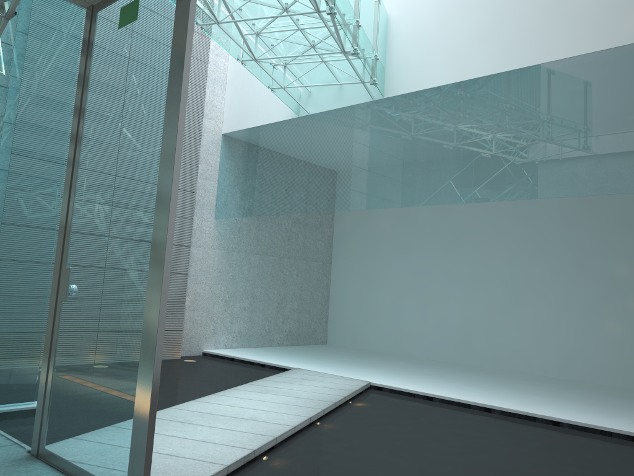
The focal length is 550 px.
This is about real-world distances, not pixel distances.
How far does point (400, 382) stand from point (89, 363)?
11.3ft

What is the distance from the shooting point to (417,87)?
16.5 feet

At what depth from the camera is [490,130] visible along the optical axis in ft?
14.8

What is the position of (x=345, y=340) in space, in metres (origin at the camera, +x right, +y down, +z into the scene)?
(0.41, 1.77, 8.01)

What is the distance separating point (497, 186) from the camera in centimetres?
440

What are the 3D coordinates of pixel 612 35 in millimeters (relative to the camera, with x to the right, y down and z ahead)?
(2140, -1329, 3981)

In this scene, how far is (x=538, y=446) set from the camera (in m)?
3.27

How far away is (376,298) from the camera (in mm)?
7753

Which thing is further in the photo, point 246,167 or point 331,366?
point 246,167

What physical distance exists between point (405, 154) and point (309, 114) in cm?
135

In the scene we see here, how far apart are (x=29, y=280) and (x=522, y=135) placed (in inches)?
141

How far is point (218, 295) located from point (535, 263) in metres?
3.78

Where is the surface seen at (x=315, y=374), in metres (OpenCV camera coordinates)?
(-0.01, 1.46, 5.18)

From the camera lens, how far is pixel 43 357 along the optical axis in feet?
7.92

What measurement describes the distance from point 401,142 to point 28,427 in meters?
3.72

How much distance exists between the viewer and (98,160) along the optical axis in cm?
235

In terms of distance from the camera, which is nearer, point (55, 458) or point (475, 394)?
point (55, 458)

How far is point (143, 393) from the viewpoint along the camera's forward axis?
6.15ft

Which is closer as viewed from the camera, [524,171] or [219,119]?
[524,171]

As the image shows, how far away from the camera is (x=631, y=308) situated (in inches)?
223

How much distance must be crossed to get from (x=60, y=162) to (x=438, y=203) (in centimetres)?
310

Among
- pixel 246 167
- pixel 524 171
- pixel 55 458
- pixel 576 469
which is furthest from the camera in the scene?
pixel 246 167

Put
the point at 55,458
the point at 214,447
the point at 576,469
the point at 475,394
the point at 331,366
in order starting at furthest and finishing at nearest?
the point at 331,366
the point at 475,394
the point at 576,469
the point at 214,447
the point at 55,458
